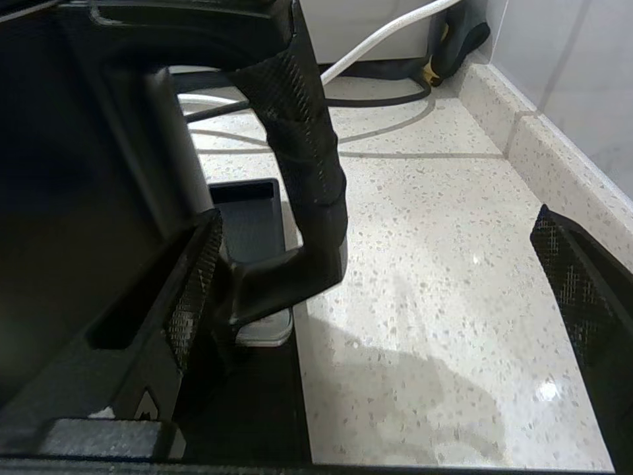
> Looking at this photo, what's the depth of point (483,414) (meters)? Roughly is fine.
0.21 meters.
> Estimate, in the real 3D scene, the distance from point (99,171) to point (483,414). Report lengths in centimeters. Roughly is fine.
20 centimeters.
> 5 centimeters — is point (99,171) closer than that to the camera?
No.
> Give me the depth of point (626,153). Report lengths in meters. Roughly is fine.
0.25 meters.
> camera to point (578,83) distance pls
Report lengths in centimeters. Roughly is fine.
29 centimeters.
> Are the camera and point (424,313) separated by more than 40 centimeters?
No.
